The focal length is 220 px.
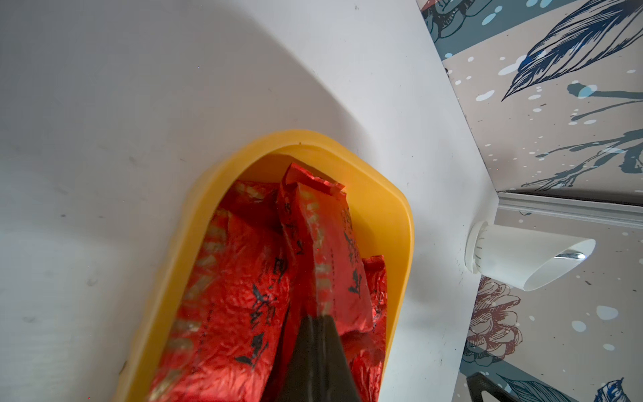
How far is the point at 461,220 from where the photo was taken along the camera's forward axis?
45.5cm

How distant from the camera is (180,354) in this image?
8.7cm

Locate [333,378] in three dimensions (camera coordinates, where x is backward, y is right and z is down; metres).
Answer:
(-0.062, 0.004, 0.047)

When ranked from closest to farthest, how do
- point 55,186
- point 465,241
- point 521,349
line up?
point 55,186 → point 465,241 → point 521,349

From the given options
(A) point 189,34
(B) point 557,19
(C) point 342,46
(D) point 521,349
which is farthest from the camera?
(D) point 521,349

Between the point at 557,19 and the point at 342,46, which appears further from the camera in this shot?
the point at 557,19

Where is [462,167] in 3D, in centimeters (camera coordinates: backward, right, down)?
(-42.2, 27.3, -5.1)

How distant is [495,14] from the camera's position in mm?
286

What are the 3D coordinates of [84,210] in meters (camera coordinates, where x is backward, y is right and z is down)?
(-0.100, -0.103, 0.006)

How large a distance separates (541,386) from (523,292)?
20.5cm

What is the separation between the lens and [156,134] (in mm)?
113

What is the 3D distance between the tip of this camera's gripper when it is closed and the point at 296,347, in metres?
0.022

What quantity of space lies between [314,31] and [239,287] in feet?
0.556

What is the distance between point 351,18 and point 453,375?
77.1 cm

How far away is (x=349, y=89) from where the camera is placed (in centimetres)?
19.9

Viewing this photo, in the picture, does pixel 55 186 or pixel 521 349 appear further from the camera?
pixel 521 349

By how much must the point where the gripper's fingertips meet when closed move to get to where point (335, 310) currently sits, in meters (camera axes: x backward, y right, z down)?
(-0.006, 0.008, -0.003)

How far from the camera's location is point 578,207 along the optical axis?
1.952 feet

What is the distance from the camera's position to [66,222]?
0.097m

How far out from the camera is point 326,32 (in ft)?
0.572

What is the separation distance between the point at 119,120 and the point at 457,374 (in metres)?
0.845

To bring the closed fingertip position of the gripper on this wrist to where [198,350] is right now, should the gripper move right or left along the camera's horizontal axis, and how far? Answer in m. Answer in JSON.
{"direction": "left", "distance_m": 0.048}

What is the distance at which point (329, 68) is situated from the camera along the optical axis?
0.594ft

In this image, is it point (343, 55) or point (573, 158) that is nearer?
point (343, 55)

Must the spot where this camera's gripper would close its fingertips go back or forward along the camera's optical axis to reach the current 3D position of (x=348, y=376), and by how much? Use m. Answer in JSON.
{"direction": "back", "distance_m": 0.032}

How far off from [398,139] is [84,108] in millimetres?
258
